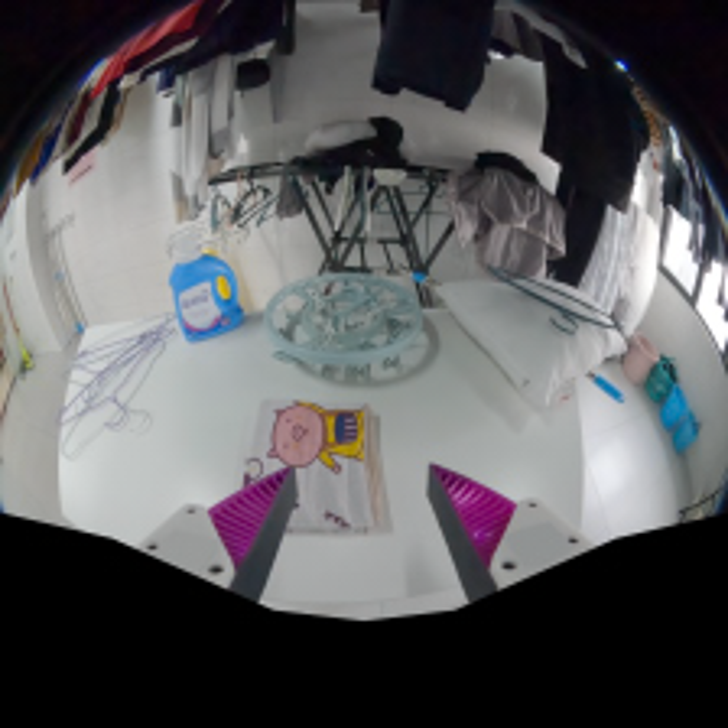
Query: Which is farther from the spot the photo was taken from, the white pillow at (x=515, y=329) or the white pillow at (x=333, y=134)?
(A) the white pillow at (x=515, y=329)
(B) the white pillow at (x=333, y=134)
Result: B
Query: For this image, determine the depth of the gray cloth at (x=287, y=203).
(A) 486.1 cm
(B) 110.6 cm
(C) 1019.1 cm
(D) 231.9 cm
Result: B
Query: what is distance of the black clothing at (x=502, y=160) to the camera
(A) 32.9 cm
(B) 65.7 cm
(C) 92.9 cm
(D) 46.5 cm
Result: C
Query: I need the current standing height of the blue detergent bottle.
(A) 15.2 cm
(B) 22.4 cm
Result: B
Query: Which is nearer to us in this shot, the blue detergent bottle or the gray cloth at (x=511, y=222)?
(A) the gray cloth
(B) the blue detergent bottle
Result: B
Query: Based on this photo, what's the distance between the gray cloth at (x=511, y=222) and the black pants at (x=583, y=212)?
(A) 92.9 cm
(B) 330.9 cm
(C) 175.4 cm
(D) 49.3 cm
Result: D
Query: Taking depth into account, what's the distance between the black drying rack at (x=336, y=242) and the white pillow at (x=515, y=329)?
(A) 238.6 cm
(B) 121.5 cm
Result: B
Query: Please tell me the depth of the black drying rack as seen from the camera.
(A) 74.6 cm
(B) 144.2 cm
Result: B
